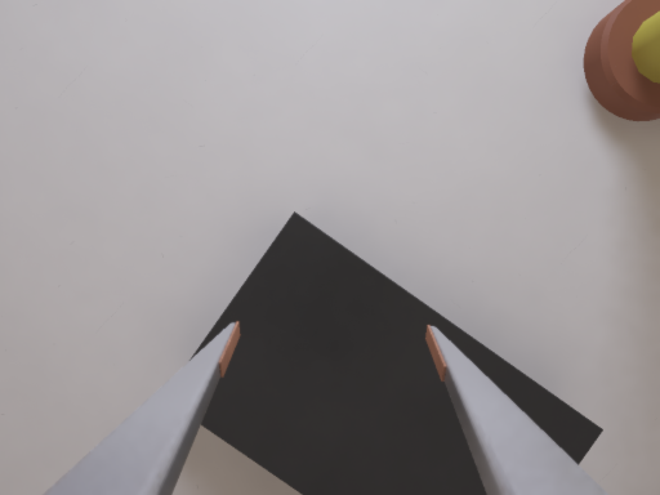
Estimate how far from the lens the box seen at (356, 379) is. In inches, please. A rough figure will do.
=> About 9 inches
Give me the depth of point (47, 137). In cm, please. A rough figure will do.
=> About 27 centimeters
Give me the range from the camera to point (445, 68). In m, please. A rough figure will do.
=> About 0.27 meters
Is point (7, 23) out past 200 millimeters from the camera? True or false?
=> True
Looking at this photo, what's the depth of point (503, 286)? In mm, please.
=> About 277 millimeters
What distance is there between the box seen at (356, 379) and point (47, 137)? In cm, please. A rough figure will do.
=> About 29 centimeters
